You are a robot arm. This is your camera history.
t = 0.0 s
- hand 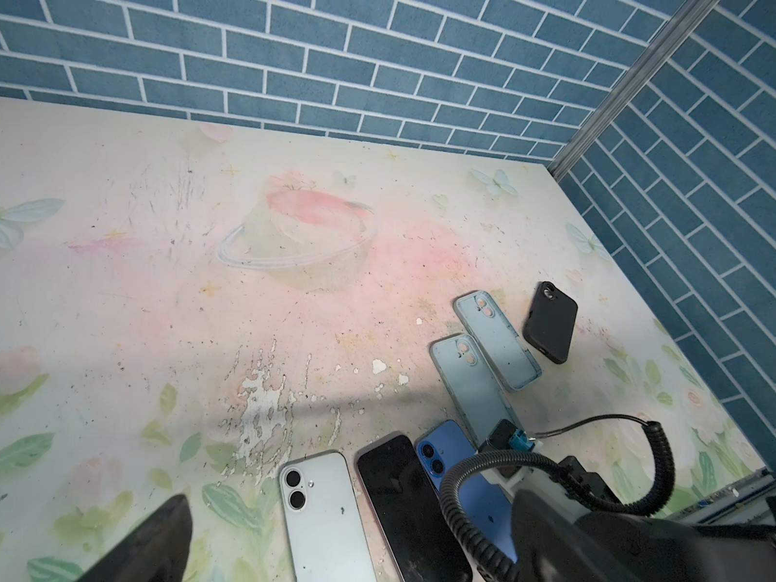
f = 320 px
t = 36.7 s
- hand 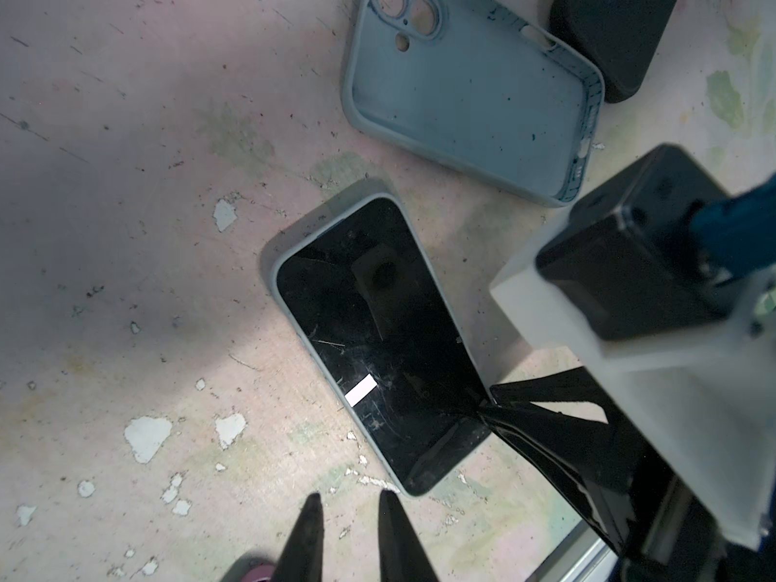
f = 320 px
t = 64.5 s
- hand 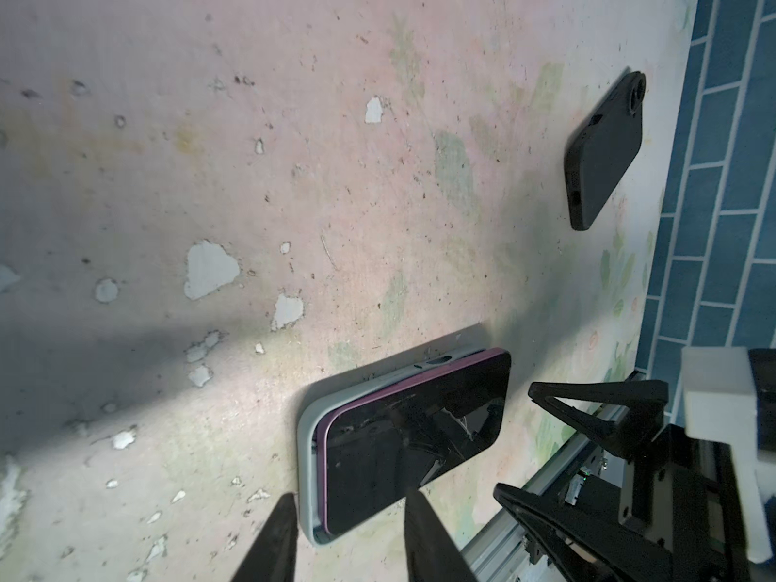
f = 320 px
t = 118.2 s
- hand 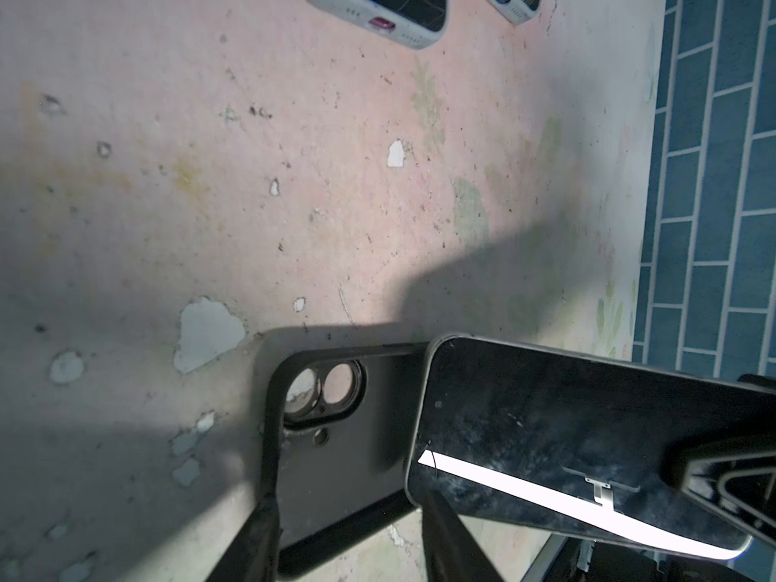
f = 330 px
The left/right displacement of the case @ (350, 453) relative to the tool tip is 0.2 cm right.
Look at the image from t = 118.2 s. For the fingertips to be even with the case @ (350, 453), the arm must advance 3.2 cm.
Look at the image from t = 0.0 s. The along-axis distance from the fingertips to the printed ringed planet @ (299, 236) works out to 43.1 cm.
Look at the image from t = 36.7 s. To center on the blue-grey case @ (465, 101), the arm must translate right.
